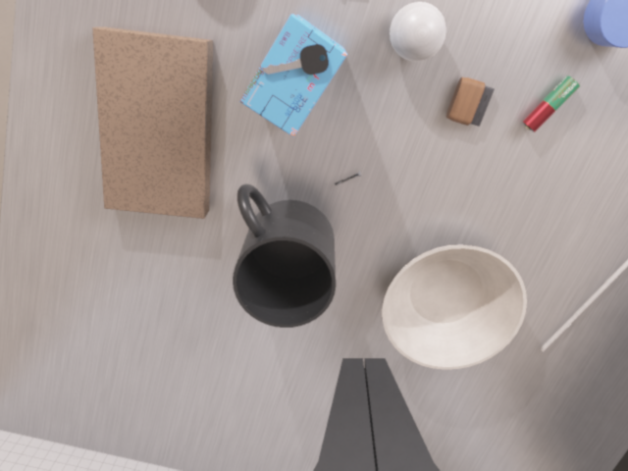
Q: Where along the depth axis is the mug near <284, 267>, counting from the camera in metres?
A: 0.492 m
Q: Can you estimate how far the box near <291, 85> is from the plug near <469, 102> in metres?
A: 0.164 m
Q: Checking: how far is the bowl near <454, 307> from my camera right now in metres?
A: 0.506 m
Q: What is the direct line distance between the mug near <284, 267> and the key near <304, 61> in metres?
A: 0.216 m
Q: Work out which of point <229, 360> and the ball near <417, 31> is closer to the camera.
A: the ball near <417, 31>
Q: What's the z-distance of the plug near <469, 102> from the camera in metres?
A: 0.419 m
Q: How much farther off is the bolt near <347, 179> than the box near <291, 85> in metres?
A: 0.113 m
